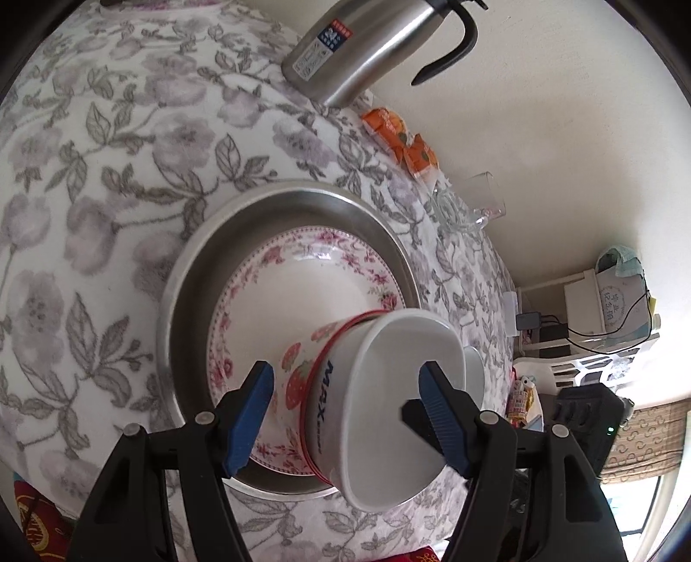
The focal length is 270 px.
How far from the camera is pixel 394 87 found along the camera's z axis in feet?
1.307

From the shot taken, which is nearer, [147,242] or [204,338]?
[204,338]

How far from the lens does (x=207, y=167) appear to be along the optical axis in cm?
19.5

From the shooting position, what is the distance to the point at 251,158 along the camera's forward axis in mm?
225

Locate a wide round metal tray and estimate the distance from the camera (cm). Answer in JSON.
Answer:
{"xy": [189, 276], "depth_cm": 11.7}

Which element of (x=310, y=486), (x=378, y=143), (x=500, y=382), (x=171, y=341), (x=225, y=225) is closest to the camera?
(x=171, y=341)

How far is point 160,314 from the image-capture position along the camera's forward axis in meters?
0.106

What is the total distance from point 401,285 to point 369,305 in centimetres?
3.9

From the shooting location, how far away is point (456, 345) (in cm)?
16.0

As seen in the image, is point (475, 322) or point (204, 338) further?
point (475, 322)

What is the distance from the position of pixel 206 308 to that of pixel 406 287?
182 millimetres

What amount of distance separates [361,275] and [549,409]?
3.293 ft

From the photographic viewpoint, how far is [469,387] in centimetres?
34.9

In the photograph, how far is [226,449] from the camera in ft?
0.211

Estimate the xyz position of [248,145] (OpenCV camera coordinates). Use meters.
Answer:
(-0.097, -0.153, 0.224)

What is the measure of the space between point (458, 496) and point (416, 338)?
0.439 metres

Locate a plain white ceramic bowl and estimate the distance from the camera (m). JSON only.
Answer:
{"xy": [401, 389], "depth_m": 0.167}

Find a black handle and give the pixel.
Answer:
[464, 45]

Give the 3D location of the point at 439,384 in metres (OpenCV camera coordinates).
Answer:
(0.037, 0.034, 0.095)

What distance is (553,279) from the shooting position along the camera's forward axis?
663mm
